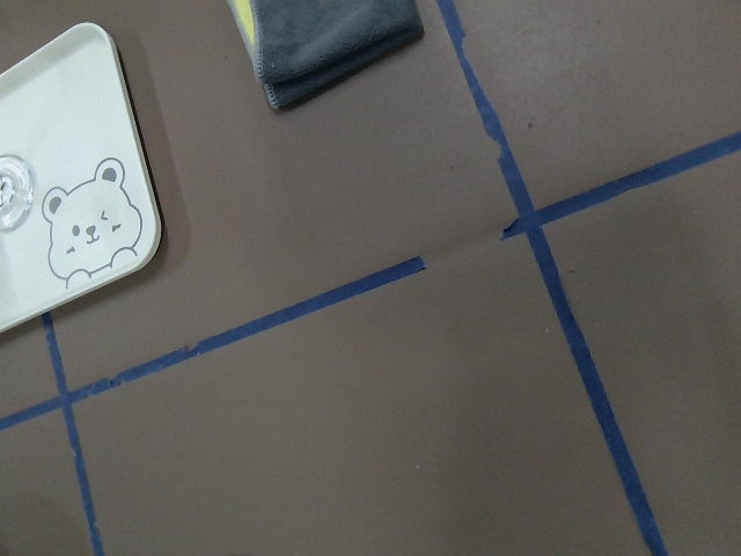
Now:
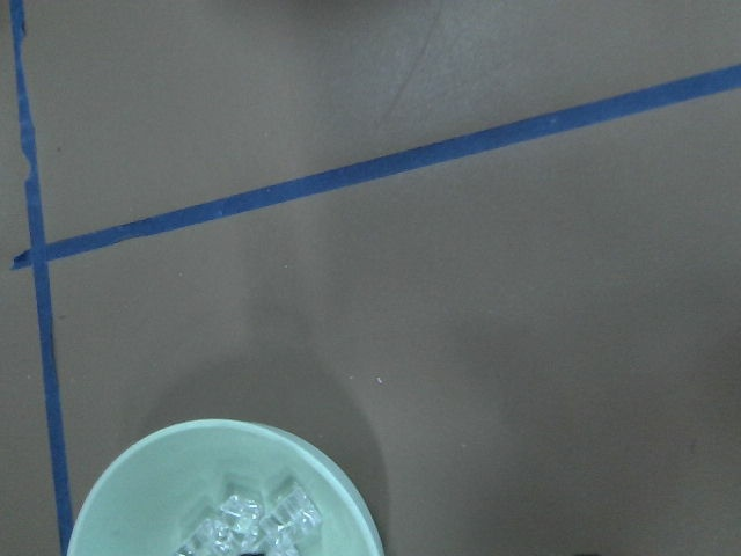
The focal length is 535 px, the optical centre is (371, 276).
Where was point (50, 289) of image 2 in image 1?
[550, 248]
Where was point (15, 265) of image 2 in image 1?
[505, 235]
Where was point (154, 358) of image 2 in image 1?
[684, 290]
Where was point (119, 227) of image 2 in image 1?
[614, 181]
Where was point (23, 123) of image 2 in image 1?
[482, 110]
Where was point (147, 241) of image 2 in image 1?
[649, 187]
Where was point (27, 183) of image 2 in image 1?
[500, 161]
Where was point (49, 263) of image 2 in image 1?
[542, 226]
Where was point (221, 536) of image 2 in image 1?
out of view
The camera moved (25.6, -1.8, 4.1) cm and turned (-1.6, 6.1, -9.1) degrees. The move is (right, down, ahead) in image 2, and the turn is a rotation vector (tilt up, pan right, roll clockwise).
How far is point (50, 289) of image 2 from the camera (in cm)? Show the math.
Match in image 1: (550, 248)
Lens distortion: small
Corrected for the turn = (550, 248) rotated by (1.6, -6.1, 9.1) degrees = (492, 258)
Shift in x = 492 − 50 = 442 px
Pixels from centre = 492 − 371 = 121 px
Depth = (focal length × move right − pixels from centre × move ahead) ÷ shift = (535 × 25.6 − 121 × 4.1) ÷ 442 = (13696 − 496.1) ÷ 442 = 13199.9 ÷ 442 = 29.9 cm
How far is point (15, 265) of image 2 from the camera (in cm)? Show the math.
Match in image 1: (505, 235)
Lens distortion: small
Corrected for the turn = (505, 235) rotated by (1.6, -6.1, 9.1) degrees = (452, 238)
Shift in x = 452 − 15 = 437 px
Pixels from centre = 452 − 371 = 81 px
Depth = (focal length × move right − pixels from centre × move ahead) ÷ shift = (535 × 25.6 − 81 × 4.1) ÷ 437 = (13696 − 332.1) ÷ 437 = 13363.9 ÷ 437 = 30.6 cm
